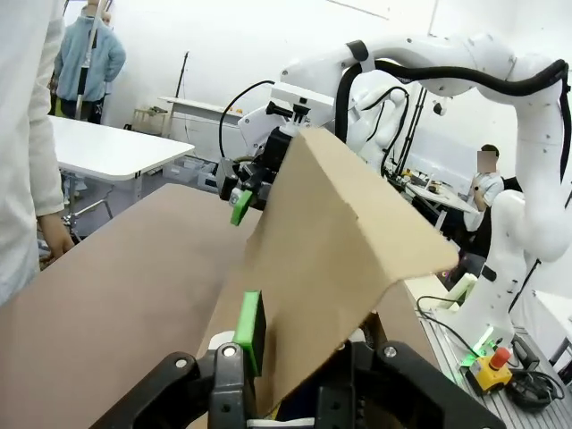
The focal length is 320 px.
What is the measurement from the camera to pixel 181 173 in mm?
3349

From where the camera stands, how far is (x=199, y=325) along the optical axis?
0.383 m

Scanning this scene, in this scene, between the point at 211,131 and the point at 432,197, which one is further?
the point at 211,131

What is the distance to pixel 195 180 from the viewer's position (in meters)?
3.378

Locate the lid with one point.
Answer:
[340,259]

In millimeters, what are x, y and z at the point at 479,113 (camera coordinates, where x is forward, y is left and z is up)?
(2720, -1908, 1044)

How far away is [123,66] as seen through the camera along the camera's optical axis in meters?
3.649

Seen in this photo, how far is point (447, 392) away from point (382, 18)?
4097mm

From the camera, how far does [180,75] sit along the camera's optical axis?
139.74 inches

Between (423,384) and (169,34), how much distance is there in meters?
4.424

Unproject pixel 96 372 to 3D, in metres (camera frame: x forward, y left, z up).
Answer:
(0.264, 0.193, -0.155)

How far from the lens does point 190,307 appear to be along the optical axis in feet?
1.345

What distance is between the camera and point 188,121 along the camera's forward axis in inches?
138.33

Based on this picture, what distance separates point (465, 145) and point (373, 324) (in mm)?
2265

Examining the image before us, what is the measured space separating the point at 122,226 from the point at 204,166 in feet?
10.507

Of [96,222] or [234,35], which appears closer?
[96,222]

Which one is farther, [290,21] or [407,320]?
[290,21]

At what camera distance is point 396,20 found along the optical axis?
10.473 ft
